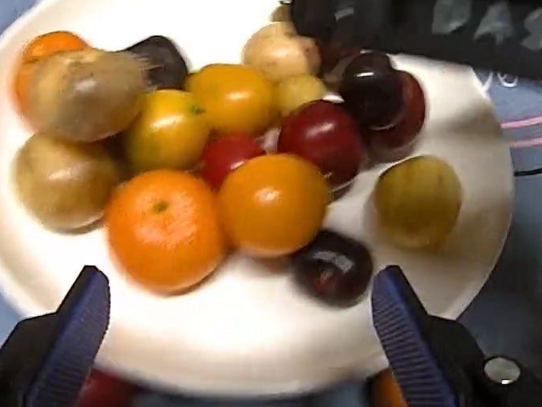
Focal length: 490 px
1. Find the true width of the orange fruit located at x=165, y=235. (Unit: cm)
~4.0cm
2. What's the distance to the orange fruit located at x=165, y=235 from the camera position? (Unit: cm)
~16.3cm
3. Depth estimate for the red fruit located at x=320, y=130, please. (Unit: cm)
~19.4cm
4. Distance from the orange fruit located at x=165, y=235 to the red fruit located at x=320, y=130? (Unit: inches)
~2.9in
